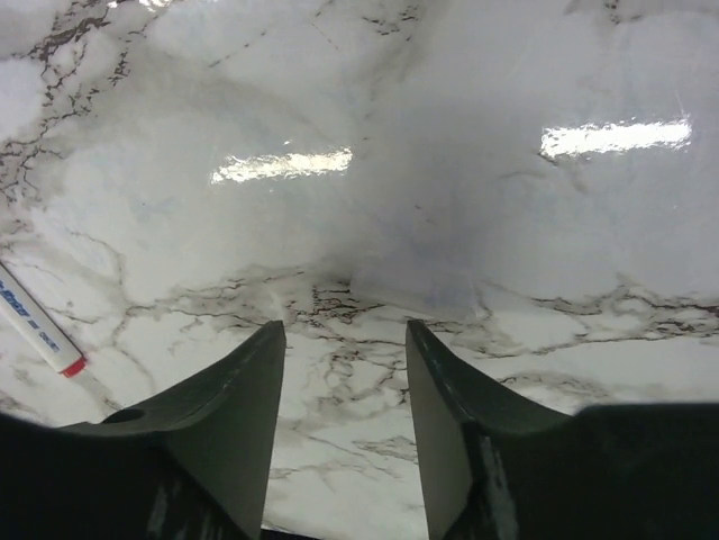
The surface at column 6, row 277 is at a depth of 8.1 inches.
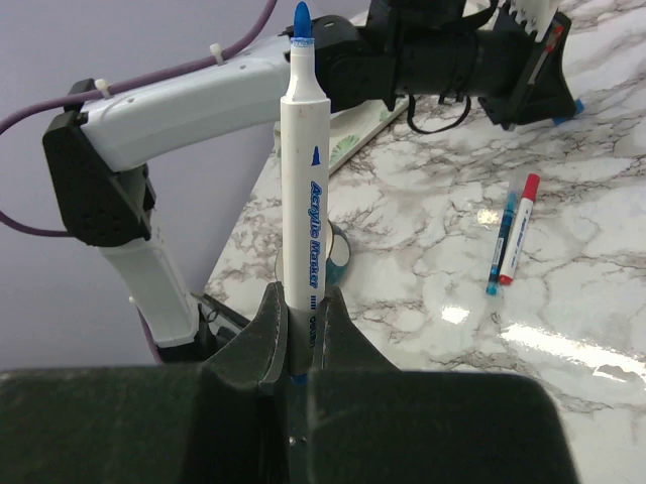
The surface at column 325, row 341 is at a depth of 3.6 inches.
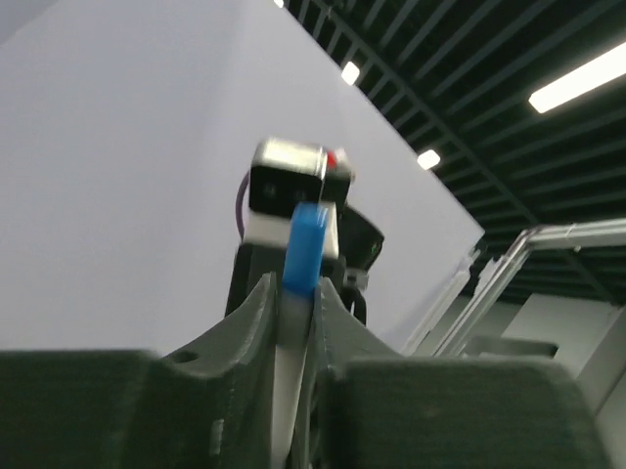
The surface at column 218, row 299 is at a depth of 30.4 inches.
